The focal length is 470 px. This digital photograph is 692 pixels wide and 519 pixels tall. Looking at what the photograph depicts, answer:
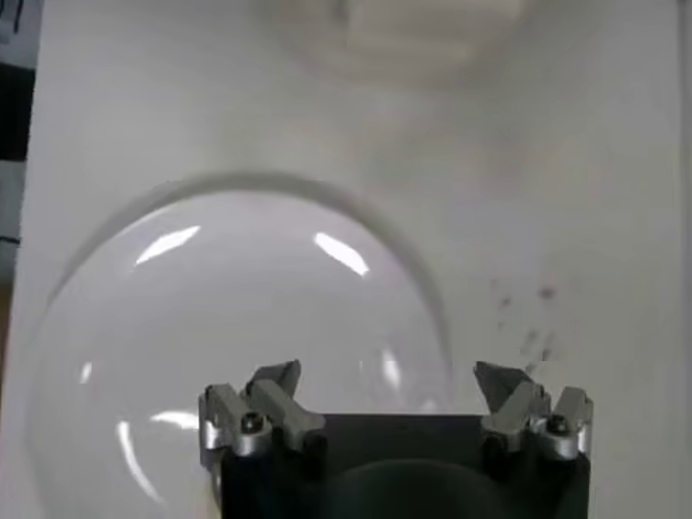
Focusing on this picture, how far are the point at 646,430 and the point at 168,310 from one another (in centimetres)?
44.2

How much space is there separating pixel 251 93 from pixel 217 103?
30 mm

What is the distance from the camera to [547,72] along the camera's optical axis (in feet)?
1.469

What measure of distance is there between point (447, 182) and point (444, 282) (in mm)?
91

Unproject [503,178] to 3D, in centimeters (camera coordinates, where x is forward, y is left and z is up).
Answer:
(42.9, -14.7, 7.5)

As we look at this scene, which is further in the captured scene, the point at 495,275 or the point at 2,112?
the point at 2,112

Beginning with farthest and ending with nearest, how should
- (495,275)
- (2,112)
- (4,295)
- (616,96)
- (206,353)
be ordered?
(4,295) > (2,112) > (616,96) > (495,275) > (206,353)

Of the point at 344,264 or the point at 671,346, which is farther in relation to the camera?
the point at 671,346

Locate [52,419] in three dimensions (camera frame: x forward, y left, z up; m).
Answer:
(0.354, 0.218, -0.119)

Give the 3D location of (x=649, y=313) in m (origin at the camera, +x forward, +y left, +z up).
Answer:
(0.434, -0.292, -0.052)

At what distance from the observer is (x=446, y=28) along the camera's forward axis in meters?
0.346

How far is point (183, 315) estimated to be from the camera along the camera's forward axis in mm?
378

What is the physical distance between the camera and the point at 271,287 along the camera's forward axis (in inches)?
15.24

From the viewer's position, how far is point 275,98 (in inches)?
16.21

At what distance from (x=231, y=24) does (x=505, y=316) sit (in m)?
0.354

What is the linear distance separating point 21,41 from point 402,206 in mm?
911

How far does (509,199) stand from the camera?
0.427m

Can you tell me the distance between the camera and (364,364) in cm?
39.1

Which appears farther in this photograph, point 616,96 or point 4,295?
point 4,295

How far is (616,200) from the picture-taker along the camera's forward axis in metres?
0.441

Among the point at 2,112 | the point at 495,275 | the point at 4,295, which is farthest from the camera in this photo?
the point at 4,295

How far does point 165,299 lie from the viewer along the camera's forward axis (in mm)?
374

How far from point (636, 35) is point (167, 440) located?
22.85 inches
